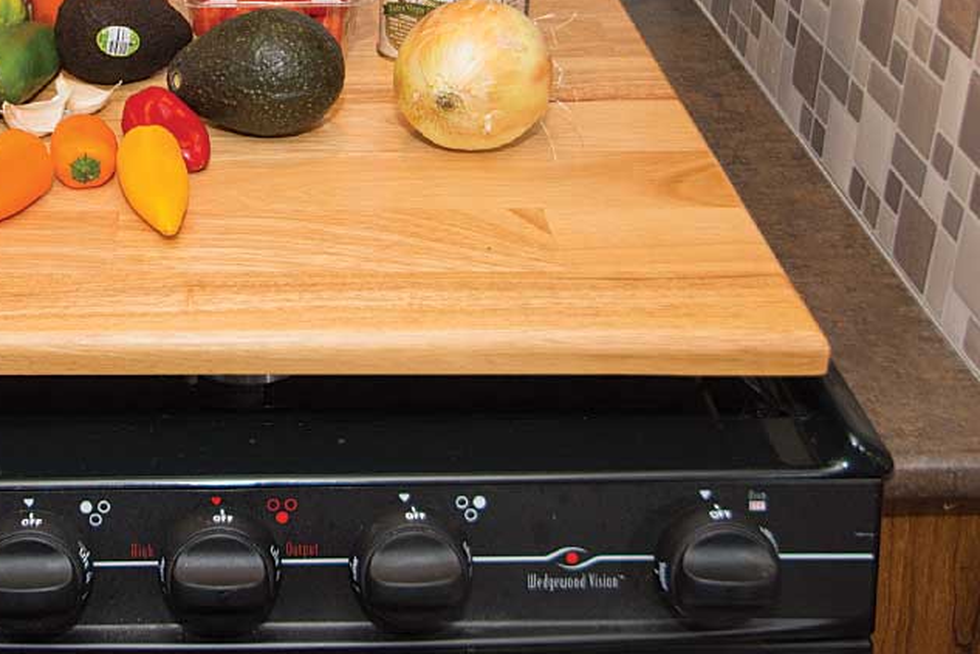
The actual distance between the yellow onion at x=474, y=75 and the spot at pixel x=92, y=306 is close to 0.3 meters.
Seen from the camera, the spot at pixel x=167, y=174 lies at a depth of 1.3 meters.
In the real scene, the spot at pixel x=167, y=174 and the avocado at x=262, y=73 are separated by 0.1 meters, point to point.
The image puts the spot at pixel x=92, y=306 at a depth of 1.2 meters.
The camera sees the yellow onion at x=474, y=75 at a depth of 1.4 meters.
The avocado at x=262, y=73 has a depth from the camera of 1.4 meters.
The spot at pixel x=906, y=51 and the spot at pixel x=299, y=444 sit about 0.4 meters from each other.
